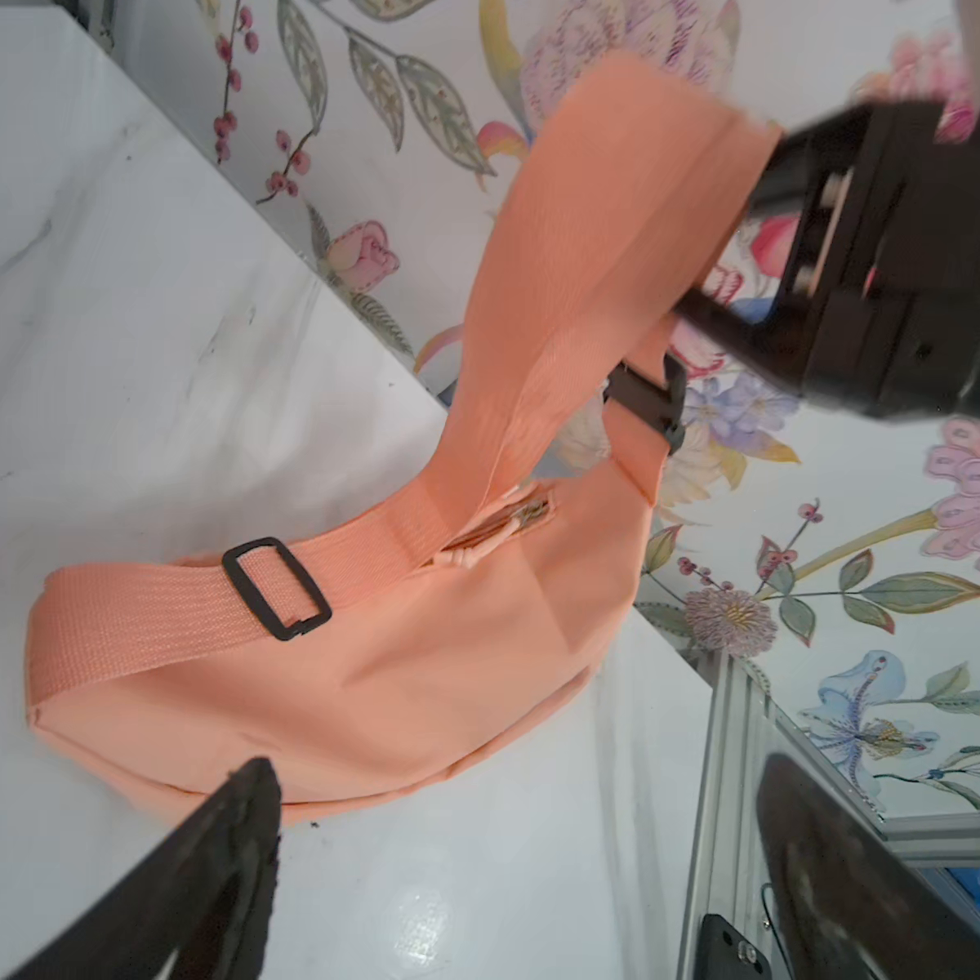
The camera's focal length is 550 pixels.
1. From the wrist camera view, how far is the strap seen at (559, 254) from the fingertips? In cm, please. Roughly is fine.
13
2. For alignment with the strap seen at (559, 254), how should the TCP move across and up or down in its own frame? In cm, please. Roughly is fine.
right: 1, up: 7
